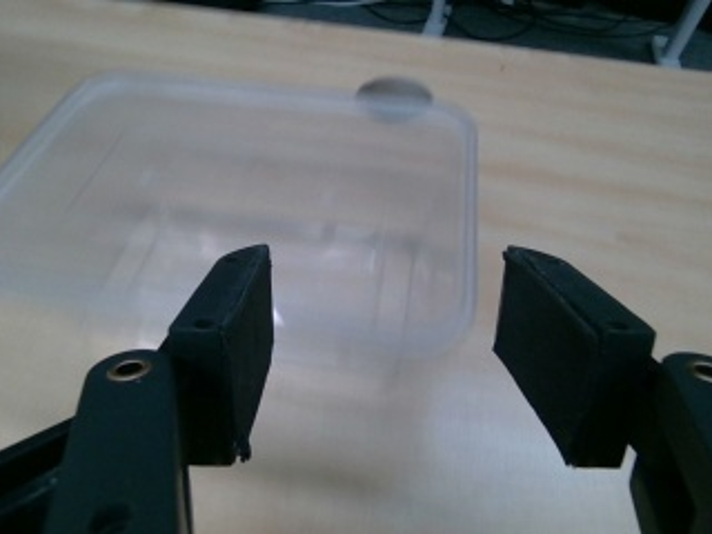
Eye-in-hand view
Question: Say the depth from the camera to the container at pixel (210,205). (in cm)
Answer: 24.9

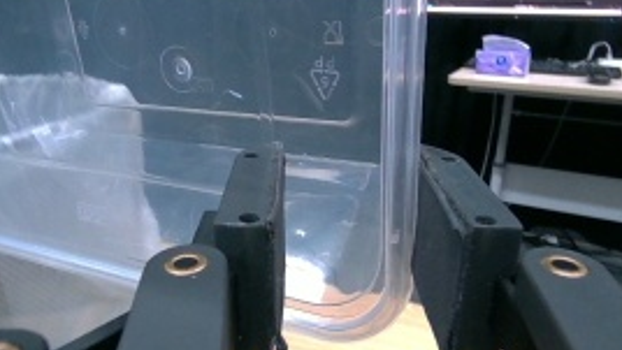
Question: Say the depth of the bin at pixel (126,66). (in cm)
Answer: 18.6

